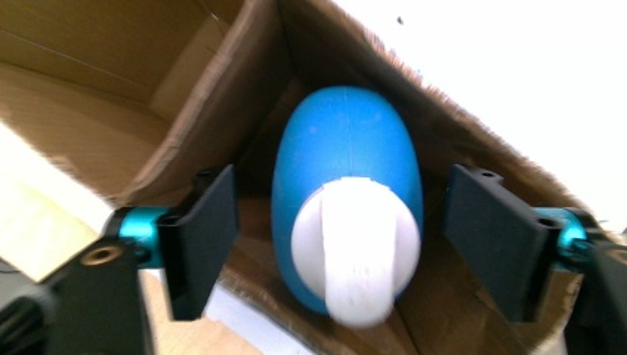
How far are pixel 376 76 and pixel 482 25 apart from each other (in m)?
0.205

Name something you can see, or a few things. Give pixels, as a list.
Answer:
- white cap (348, 195)

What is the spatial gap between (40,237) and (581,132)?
0.497 m

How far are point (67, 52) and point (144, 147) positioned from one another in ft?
0.212

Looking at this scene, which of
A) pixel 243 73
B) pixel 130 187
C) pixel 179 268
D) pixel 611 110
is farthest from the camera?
pixel 611 110

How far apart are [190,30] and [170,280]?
9.37 inches

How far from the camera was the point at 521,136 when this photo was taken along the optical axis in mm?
266

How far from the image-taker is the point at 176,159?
114 mm

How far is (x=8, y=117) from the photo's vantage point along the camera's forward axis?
11.0cm

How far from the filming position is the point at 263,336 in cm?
29.0

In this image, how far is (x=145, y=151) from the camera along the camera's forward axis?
17.1cm

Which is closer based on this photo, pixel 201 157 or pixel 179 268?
pixel 179 268

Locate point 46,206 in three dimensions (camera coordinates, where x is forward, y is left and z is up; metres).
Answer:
(0.304, 0.255, -0.027)

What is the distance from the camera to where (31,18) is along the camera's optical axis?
0.484 ft

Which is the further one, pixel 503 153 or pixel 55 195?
pixel 55 195

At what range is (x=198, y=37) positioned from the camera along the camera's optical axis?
0.859 feet

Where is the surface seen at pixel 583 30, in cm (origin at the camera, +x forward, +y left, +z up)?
(25.8, -21.8, 11.9)

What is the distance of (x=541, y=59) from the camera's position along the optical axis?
26.0cm
